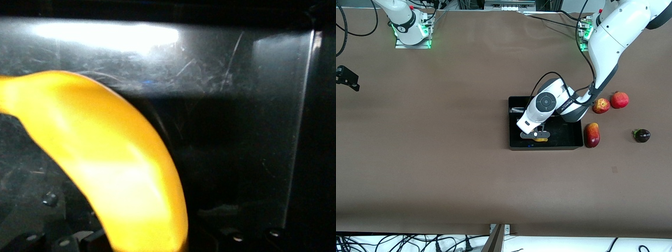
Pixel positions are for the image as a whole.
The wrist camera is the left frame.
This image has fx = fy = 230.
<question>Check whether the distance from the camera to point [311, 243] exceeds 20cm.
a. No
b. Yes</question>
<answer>a</answer>
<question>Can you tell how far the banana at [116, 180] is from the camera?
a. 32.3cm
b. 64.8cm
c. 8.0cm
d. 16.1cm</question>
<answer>c</answer>
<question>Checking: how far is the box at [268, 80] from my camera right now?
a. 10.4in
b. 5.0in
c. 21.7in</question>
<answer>b</answer>
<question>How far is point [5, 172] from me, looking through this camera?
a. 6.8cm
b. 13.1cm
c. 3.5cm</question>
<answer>b</answer>
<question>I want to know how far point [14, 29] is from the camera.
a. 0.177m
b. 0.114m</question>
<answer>b</answer>
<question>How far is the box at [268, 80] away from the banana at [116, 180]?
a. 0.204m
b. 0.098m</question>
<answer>b</answer>
